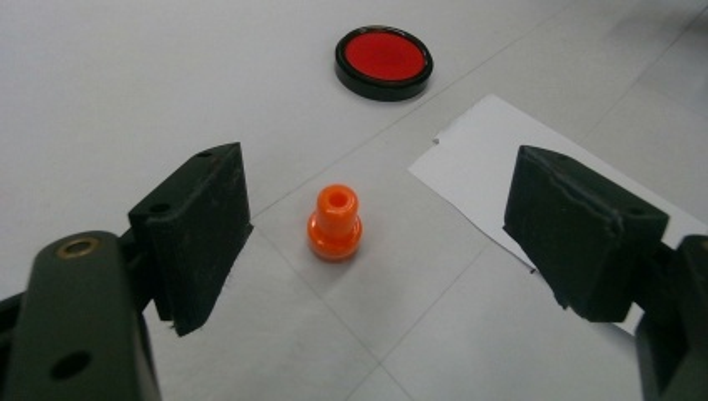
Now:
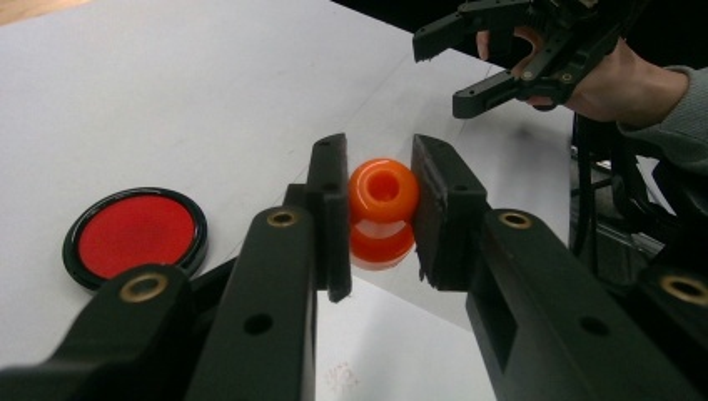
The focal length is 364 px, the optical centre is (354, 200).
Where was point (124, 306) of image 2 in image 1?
on the gripper
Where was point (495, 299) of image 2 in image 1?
on the gripper
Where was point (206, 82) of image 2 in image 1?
out of view
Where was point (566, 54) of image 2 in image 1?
out of view
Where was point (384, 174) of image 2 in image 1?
moved
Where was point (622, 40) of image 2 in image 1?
out of view
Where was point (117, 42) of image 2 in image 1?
out of view
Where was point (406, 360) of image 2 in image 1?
hidden
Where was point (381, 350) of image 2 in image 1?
hidden
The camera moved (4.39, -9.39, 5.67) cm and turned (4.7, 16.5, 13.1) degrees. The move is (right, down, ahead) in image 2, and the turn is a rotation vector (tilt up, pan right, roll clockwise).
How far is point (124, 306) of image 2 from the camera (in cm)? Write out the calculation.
In image 1: it moves with the camera, so can't triangulate
Estimated depth ~ 5.5 cm
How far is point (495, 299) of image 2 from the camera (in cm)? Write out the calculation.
In image 1: it moves with the camera, so can't triangulate
Estimated depth ~ 7.7 cm
